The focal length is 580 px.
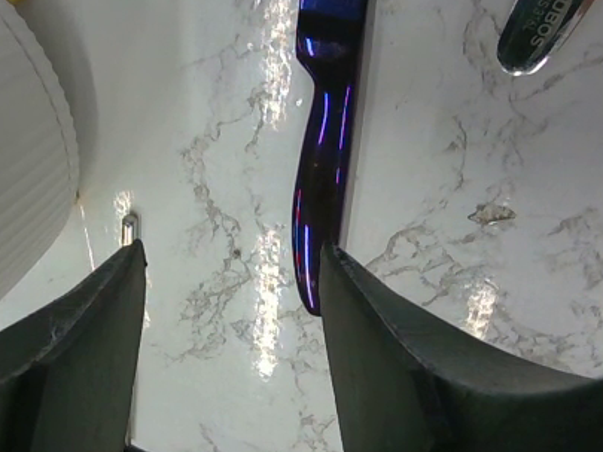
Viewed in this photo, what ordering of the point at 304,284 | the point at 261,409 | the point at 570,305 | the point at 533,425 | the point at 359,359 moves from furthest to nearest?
the point at 261,409
the point at 304,284
the point at 570,305
the point at 359,359
the point at 533,425

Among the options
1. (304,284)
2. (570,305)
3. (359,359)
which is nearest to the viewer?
(359,359)

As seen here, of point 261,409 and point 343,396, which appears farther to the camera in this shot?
point 261,409

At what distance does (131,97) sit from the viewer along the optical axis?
20.2 cm

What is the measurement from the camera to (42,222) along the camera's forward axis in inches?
7.71

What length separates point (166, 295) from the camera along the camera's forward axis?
261 millimetres

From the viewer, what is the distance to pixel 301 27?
0.535 feet

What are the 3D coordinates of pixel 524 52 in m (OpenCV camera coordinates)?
(0.056, -0.044, 0.151)

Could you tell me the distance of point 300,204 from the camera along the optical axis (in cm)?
20.2

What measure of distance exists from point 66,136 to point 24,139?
0.023m

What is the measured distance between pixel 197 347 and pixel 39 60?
0.151m

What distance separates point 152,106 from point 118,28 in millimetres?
29

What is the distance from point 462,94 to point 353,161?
40mm

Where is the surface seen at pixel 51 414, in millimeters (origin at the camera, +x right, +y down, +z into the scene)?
(-32, 24, 74)

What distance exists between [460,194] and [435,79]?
3.8 cm

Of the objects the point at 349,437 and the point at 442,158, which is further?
the point at 442,158

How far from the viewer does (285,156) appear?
196mm

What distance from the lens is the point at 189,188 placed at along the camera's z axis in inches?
8.58

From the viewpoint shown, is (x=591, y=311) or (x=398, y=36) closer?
(x=398, y=36)

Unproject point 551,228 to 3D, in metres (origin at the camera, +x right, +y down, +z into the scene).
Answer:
(0.074, 0.000, 0.181)

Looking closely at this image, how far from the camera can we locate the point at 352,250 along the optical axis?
210 millimetres

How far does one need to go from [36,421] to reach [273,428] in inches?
9.36

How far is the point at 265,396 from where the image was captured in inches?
11.02
